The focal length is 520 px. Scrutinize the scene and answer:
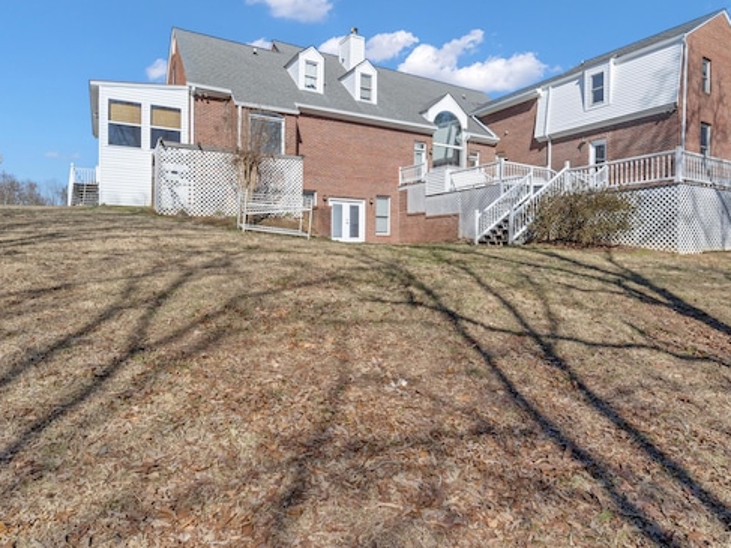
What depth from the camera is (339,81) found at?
75.2ft

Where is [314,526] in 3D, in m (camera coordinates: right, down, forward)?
(-0.26, 1.32, 2.79)

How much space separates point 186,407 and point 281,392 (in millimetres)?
689

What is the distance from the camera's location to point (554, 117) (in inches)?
866

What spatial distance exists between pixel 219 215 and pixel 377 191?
8.01 m

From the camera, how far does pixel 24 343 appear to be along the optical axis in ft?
15.6

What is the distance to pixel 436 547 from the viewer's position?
8.75 feet

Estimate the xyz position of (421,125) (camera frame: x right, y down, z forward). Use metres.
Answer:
(2.44, -6.48, 22.37)

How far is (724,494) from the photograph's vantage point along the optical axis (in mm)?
3162

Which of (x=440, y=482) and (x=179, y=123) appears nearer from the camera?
(x=440, y=482)

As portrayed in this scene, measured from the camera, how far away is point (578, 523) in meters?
2.88

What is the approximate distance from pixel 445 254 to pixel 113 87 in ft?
43.6

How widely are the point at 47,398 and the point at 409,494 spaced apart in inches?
107

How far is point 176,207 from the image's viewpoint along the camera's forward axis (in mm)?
15129

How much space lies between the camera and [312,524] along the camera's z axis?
2802mm

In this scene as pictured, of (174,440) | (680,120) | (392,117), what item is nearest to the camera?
(174,440)

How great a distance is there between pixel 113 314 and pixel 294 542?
3627 millimetres

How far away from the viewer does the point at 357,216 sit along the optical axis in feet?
70.3

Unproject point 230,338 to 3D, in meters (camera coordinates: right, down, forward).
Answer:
(-1.27, 0.61, 5.05)

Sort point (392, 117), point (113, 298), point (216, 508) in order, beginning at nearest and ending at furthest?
1. point (216, 508)
2. point (113, 298)
3. point (392, 117)

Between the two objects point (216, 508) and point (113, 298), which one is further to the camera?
point (113, 298)

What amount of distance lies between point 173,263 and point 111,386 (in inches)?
136
